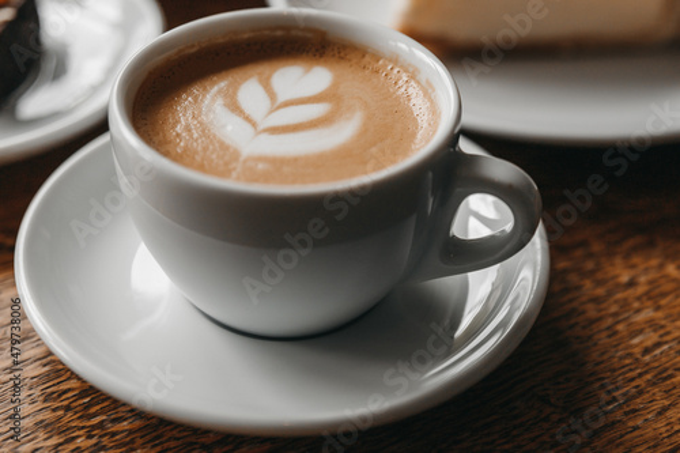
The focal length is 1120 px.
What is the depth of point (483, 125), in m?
0.391
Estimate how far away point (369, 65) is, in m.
0.345
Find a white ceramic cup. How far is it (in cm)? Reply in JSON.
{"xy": [313, 225], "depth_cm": 28.0}
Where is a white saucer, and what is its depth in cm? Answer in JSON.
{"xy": [235, 367], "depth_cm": 29.8}
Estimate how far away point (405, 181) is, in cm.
28.7
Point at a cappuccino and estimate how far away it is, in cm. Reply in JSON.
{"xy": [284, 109], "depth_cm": 32.5}
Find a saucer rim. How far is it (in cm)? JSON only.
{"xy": [264, 423], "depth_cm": 27.6}
